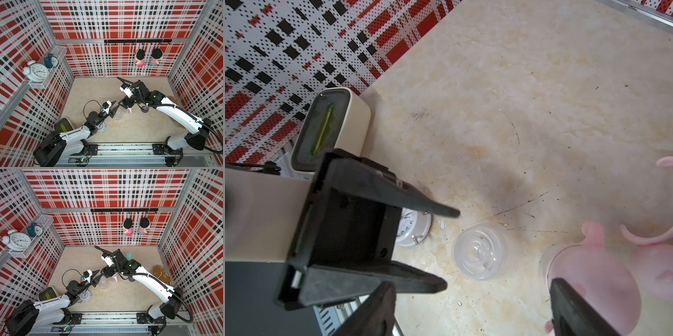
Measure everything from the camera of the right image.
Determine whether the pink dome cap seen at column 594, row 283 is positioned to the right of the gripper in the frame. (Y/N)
Y
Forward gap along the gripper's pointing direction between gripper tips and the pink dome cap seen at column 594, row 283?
about 45 mm
